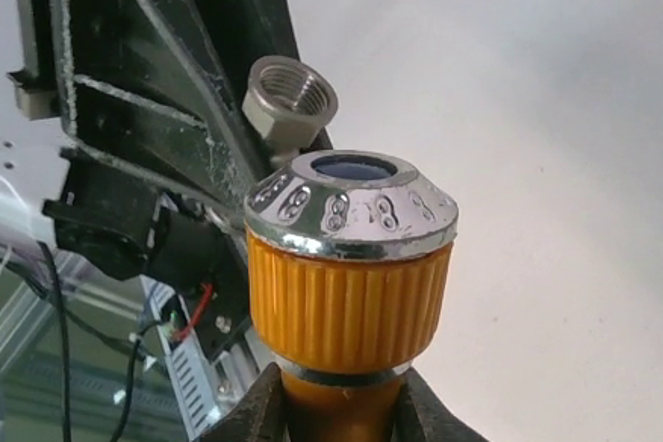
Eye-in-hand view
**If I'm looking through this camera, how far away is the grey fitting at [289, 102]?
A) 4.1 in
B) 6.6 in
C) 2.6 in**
B

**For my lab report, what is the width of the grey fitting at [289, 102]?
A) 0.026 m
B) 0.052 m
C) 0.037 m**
A

